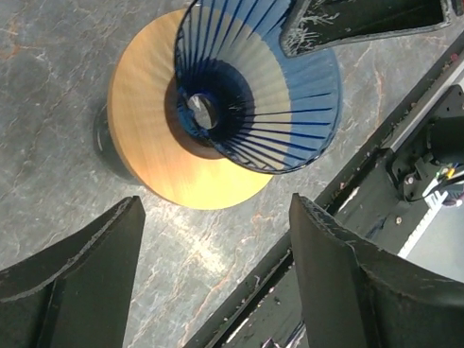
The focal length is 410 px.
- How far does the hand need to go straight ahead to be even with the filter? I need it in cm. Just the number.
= 10.4
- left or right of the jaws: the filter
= right
